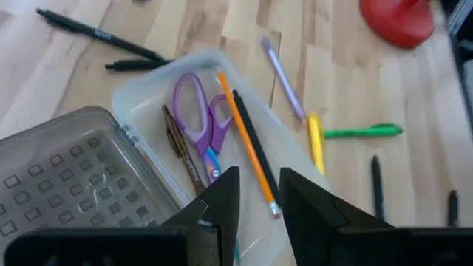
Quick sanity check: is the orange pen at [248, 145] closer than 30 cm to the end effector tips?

yes

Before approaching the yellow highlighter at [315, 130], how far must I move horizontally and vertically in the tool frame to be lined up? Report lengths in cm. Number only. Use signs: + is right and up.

8.9, -4.3

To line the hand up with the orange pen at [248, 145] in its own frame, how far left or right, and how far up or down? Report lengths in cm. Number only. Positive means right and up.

0.1, -4.8

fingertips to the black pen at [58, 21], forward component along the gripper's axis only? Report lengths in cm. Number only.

19.6

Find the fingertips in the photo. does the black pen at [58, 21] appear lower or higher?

higher

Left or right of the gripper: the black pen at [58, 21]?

left

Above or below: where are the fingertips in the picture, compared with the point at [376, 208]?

above

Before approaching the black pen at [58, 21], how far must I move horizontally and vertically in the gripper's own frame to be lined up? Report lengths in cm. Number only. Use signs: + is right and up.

-21.3, 8.6

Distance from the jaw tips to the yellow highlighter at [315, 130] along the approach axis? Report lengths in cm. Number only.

19.6

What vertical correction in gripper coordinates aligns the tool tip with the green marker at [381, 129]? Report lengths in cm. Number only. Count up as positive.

-5.2

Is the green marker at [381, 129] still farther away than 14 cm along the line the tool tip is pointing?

yes

